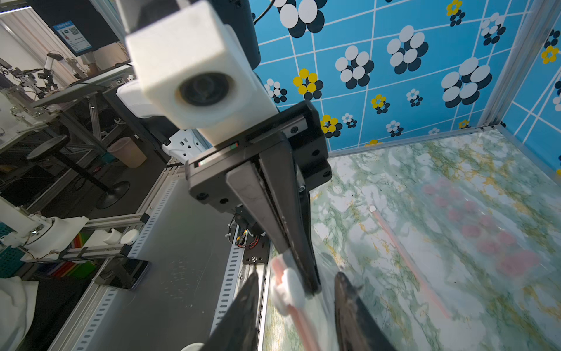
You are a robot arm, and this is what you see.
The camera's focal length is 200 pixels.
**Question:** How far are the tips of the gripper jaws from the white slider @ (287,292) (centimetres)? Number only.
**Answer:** 0.7

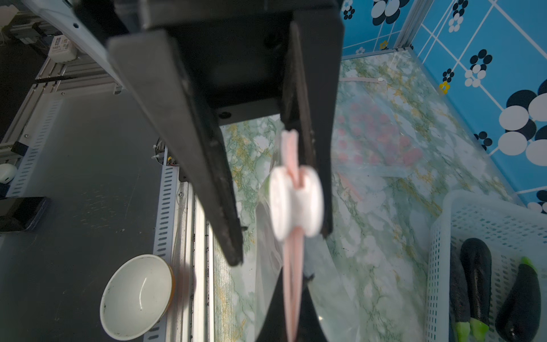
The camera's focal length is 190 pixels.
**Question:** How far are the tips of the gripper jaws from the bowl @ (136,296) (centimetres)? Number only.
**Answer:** 43.4

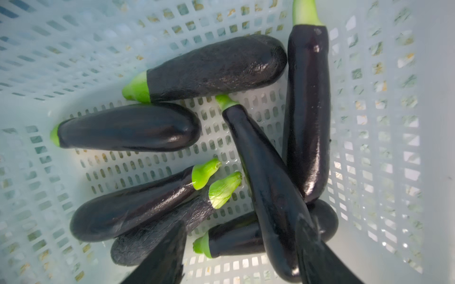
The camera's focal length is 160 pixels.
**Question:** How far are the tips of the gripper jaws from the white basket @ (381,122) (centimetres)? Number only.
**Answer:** 11.7

